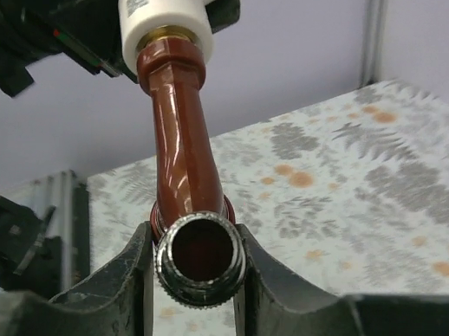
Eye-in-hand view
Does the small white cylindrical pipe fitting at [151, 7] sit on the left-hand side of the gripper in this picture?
Yes

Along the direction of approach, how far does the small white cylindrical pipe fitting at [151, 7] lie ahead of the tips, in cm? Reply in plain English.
Around 5.1 centimetres forward.

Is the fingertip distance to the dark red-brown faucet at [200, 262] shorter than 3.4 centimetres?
No

